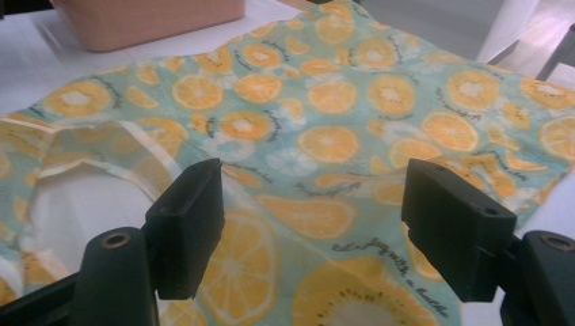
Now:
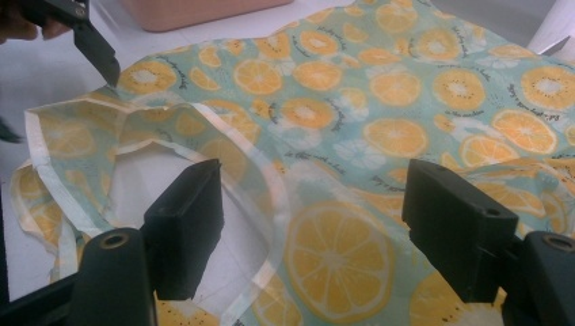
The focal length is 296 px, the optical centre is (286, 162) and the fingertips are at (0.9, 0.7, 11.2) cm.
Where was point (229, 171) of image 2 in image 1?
[160, 186]
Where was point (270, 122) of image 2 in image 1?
[206, 137]
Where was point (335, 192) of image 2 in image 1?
[238, 200]
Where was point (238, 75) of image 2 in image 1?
[176, 91]
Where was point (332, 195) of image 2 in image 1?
[234, 204]
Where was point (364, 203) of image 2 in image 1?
[263, 209]
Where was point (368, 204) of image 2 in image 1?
[266, 210]
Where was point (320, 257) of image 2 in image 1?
[221, 264]
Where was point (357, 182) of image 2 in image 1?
[279, 190]
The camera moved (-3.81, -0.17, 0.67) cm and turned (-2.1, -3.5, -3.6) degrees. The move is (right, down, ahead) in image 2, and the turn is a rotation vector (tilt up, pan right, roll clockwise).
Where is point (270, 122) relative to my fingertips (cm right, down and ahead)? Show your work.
Match in image 1: (206, 137)
Lens distortion: small
With the camera's turn undone = (206, 137) rotated by (2.1, 3.5, 3.6) degrees = (227, 122)
Disparity in x = 227 - 270 = -43 px
Pixels from centre = 227 - 286 = -59 px
Depth = (focal length * move right - pixels from centre * move ahead) / disparity = (296 * (-3.81) - (-59) * 0.67) / (-43) = (-1127.76 - (-39.53)) / (-43) = -1088.23 / (-43) = 25.3 cm
Right of the camera = (x - centre x) * depth / focal length = (270 - 286) * 25.3 / 296 = -1.4 cm
Down from the camera = (y - centre y) * depth / focal length = (122 - 162) * 25.3 / 296 = -3.4 cm
From the fingertips = (right, down, depth) - fingertips = (-1.4, -3.4, 25.3) - (0.9, 0.7, 11.2) = (-2.3, -4.1, 14.1) cm
Between the fingers? no
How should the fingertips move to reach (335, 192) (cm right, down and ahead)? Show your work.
Match in image 1: (238, 200)
Lens distortion: small
With the camera's turn undone = (238, 200) rotated by (2.1, 3.5, 3.6) degrees = (255, 186)
Disparity in x = 255 - 335 = -80 px
Pixels from centre = 255 - 286 = -31 px
Depth = (focal length * move right - pixels from centre * move ahead) / disparity = (296 * (-3.81) - (-31) * 0.67) / (-80) = (-1127.76 - (-20.77)) / (-80) = -1106.99 / (-80) = 13.8 cm
Right of the camera = (x - centre x) * depth / focal length = (335 - 286) * 13.8 / 296 = 2.3 cm
Down from the camera = (y - centre y) * depth / focal length = (192 - 162) * 13.8 / 296 = 1.4 cm
From the fingertips = (right, down, depth) - fingertips = (2.3, 1.4, 13.8) - (0.9, 0.7, 11.2) = (1.4, 0.7, 2.6) cm
Between the fingers? no
